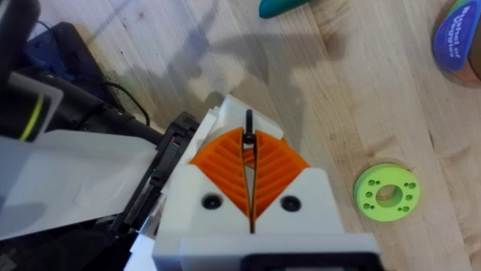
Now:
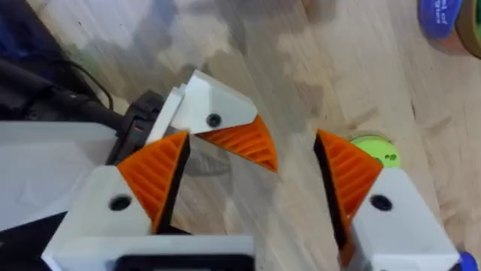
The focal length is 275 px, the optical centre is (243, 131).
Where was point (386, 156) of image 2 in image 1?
[405, 185]
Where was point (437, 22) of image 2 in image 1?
[450, 55]
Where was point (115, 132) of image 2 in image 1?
[155, 146]
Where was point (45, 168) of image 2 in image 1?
[102, 172]
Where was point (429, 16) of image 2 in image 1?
[443, 50]
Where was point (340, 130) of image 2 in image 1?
[358, 157]
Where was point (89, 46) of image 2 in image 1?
[127, 73]
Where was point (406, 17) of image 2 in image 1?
[421, 51]
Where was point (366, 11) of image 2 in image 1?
[382, 46]
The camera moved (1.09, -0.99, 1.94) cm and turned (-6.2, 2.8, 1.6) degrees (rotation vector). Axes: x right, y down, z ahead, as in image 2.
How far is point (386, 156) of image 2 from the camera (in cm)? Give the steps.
Same point in image 1: (405, 185)
Lens distortion: small
Without the rotation = (405, 185) rotated by (6.2, -2.8, -1.6) degrees = (386, 149)
Shift in y = 149 - 156 = -7 px, too small to triangulate
Depth ≈ 39.4 cm
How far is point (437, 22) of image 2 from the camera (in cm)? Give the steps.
Same point in image 1: (450, 55)
Lens distortion: small
Without the rotation = (450, 55) rotated by (6.2, -2.8, -1.6) degrees = (434, 19)
Shift in x = 434 - 437 = -3 px, too small to triangulate
Depth ≈ 30.1 cm
